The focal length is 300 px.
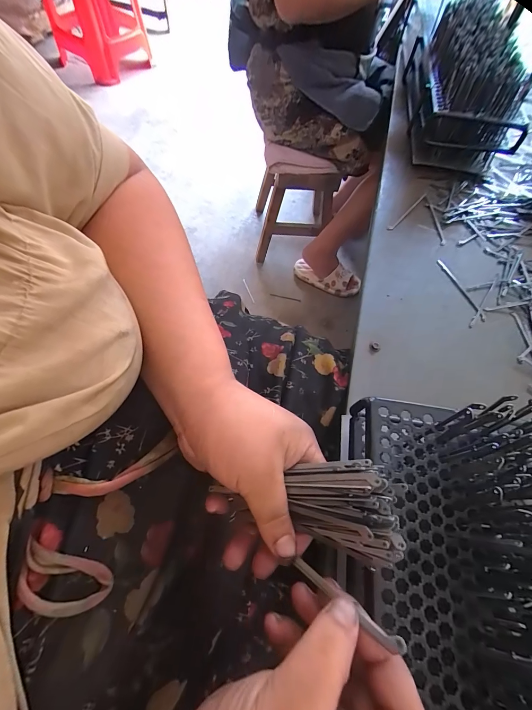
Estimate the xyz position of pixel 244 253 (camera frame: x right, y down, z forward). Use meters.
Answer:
(-0.080, -0.374, 1.129)

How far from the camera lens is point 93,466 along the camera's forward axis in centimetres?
19.2

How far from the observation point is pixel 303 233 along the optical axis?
3.250 feet

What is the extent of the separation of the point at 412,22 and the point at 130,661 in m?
1.372

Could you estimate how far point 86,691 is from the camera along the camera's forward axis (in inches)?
6.52

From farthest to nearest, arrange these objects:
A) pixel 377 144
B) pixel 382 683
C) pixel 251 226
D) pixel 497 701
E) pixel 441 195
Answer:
pixel 251 226 > pixel 377 144 > pixel 441 195 > pixel 497 701 > pixel 382 683

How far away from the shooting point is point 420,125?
539mm

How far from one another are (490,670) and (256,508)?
0.532 feet

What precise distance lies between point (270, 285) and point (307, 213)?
437mm

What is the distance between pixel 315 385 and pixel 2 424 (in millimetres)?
301

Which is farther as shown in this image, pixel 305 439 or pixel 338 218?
pixel 338 218

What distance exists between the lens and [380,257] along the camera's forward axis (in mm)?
453

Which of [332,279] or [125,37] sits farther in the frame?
[125,37]

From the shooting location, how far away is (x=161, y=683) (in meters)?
0.194

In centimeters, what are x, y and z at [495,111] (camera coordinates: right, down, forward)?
(36.4, -38.5, 48.8)

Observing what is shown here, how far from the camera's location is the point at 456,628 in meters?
0.176

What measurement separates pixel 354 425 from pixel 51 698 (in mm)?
258

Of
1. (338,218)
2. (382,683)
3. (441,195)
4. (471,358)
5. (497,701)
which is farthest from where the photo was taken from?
(338,218)

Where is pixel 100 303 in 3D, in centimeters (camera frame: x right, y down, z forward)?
(-8.8, -2.7, 16.2)

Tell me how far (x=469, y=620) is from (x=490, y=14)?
948 mm

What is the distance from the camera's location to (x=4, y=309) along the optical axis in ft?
0.402

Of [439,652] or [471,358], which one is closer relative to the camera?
[439,652]

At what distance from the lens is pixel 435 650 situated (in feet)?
0.558
